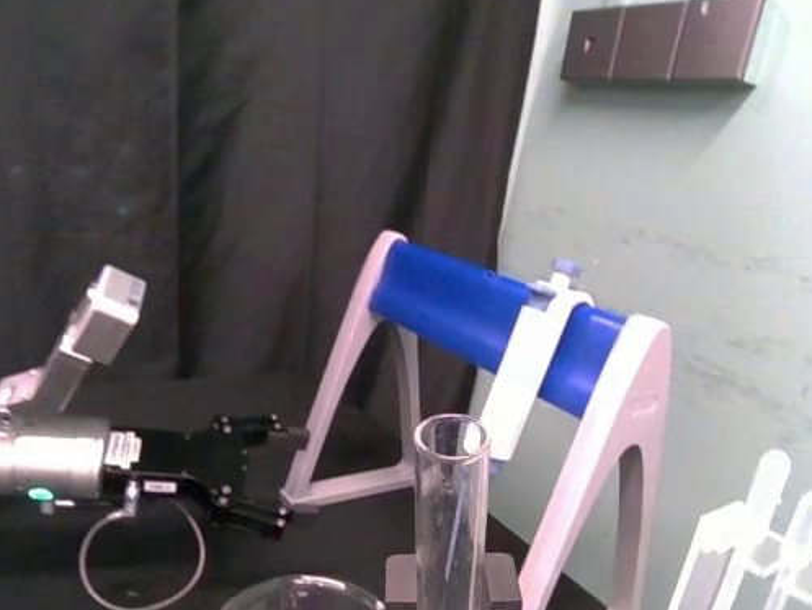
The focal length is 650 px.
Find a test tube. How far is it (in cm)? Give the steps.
Location: (453, 578)
Edges: (417, 560), (482, 560)
Span in pixels = 482 − 417 = 65 px
Real span ≈ 1.4 cm
Depth = focal length × real span ÷ span in pixels = 650 × 1.4 ÷ 65 = 14.0 cm
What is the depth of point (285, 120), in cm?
84.0
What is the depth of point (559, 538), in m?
0.40
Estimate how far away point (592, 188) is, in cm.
89.4
